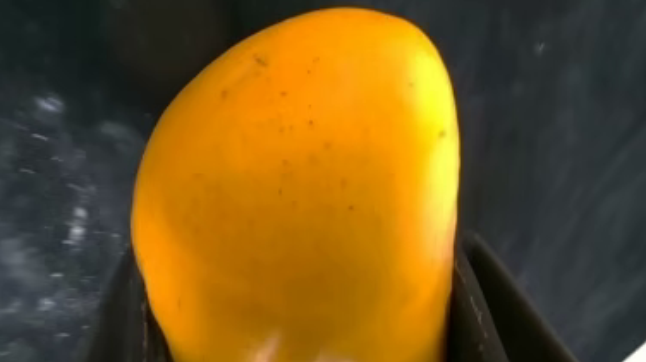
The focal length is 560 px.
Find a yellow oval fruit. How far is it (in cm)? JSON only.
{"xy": [292, 213], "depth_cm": 7.7}
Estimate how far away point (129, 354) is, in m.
0.085
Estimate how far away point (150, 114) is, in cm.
15.6
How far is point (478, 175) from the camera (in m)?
0.252
